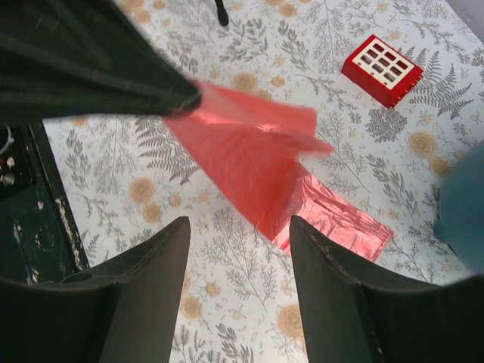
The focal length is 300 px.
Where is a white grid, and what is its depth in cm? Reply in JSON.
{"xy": [383, 64], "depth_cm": 43.8}
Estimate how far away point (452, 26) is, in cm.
48.1
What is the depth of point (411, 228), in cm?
41.0
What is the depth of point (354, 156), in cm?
44.2
